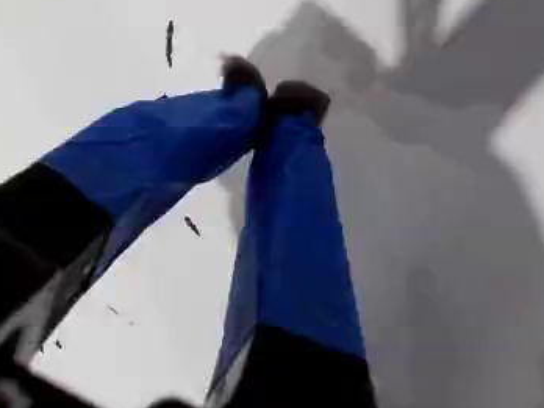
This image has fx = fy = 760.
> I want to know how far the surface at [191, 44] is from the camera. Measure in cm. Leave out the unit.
18.0
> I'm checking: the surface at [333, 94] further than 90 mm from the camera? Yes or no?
Yes
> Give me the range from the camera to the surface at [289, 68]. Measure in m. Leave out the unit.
0.165
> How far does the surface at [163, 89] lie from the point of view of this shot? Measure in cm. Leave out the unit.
18.9
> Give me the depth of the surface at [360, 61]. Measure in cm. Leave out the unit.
15.5
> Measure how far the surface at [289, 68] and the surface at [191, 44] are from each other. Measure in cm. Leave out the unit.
2.9
